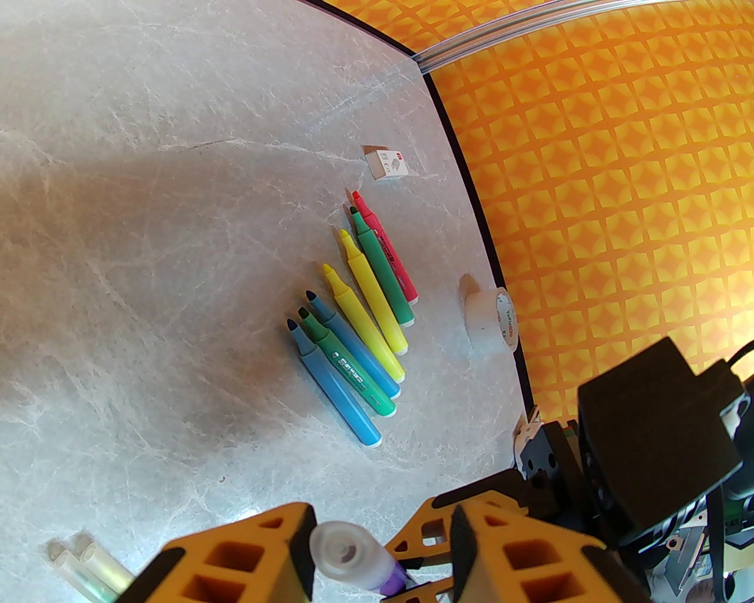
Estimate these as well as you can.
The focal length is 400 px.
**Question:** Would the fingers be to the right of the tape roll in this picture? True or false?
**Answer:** False

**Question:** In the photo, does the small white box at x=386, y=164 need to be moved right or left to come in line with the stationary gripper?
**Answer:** left

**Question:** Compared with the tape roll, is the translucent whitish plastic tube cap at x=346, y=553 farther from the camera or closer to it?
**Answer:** closer

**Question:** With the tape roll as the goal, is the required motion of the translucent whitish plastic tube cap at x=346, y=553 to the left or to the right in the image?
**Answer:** right

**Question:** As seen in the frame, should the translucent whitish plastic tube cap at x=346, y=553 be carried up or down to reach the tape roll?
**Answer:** up

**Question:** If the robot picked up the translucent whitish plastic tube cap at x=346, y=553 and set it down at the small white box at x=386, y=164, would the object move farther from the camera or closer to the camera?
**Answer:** farther

